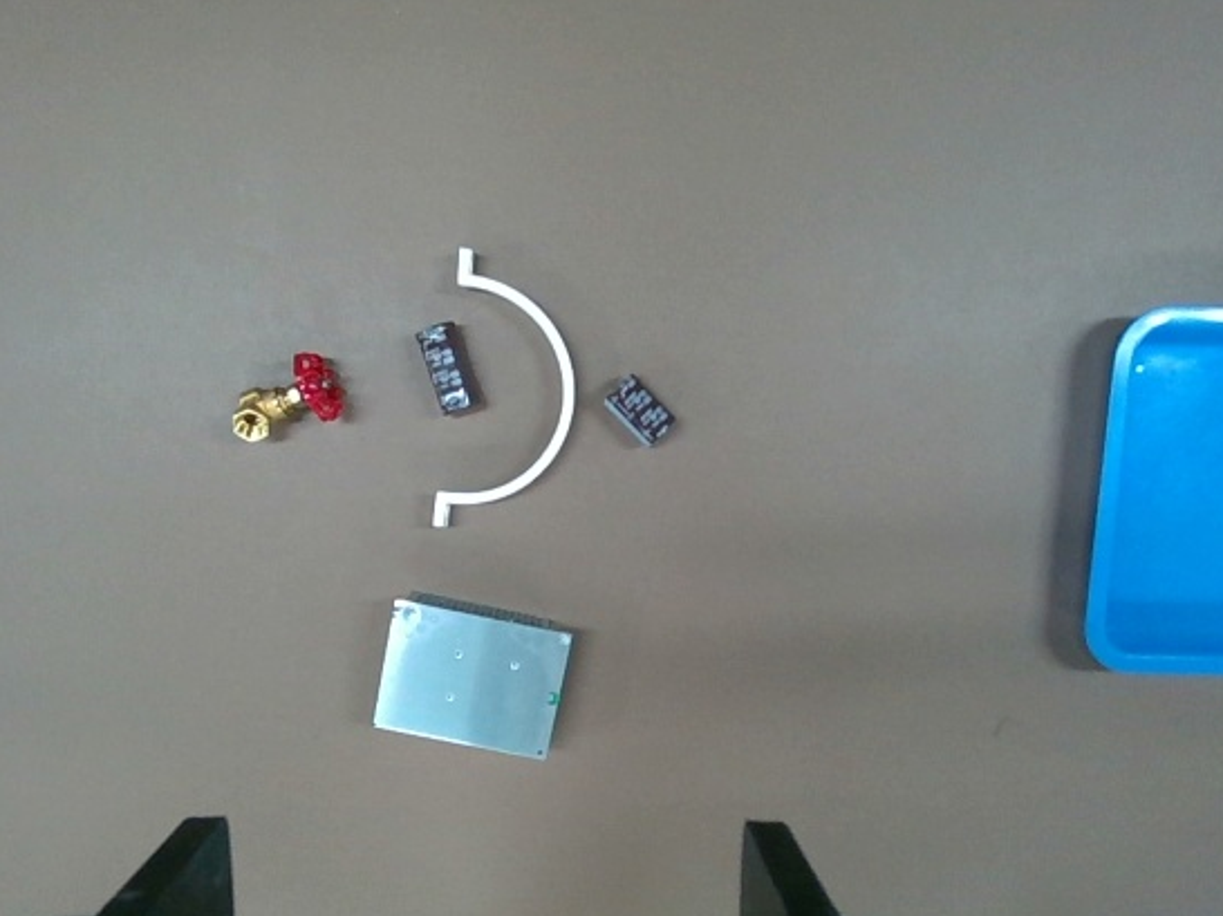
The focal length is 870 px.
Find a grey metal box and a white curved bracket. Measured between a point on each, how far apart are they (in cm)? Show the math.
Grey metal box: at (471, 670), depth: about 63.3 cm
White curved bracket: at (446, 498), depth: about 62.8 cm
Offset across the image: about 12.6 cm
Depth offset = 63.3 - 62.8 = 0.5 cm
Straight-line distance = sqrt(offset across the image^2 + depth offset^2) = sqrt(12.6^2 + 0.5^2) = 12.6 cm
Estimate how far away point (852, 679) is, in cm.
66.9
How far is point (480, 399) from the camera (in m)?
0.642
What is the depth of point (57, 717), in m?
0.678
